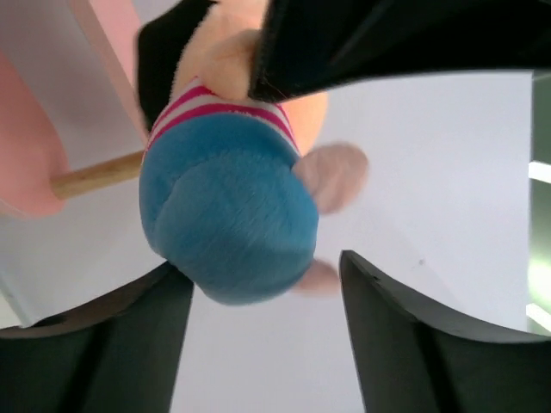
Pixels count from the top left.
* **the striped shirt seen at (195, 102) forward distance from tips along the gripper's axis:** 0.024 m
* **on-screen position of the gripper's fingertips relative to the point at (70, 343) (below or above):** Above
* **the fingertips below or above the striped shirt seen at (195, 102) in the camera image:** Below
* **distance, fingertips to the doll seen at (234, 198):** 0.054 m
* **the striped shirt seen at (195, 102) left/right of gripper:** Left
